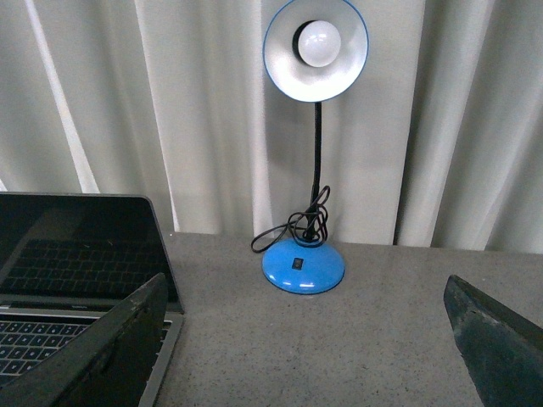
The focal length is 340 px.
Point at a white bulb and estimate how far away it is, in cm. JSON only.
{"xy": [316, 44], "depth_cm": 37.2}
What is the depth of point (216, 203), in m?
0.64
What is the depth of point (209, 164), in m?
0.60
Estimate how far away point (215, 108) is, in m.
0.57
